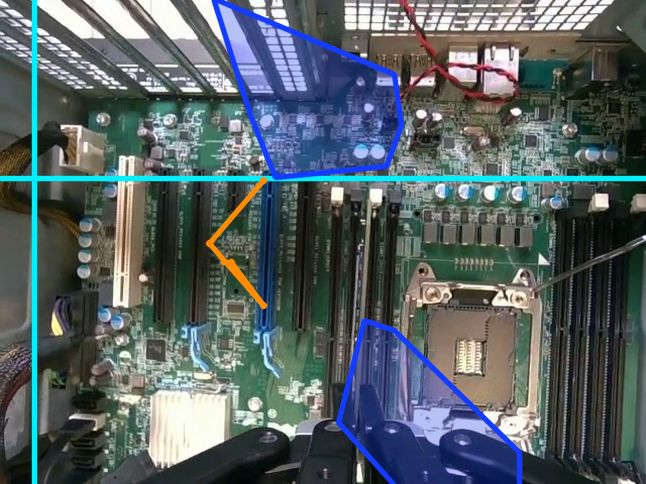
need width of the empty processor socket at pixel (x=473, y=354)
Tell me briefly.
Roughly 0.05 m.

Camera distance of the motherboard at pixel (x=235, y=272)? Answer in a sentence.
I'd say 0.23 m.

